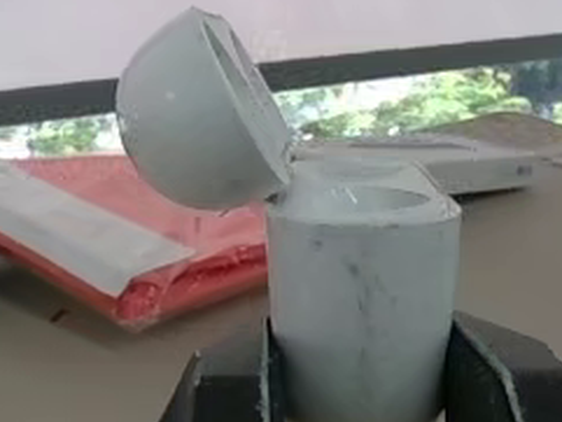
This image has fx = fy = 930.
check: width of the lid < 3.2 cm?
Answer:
yes
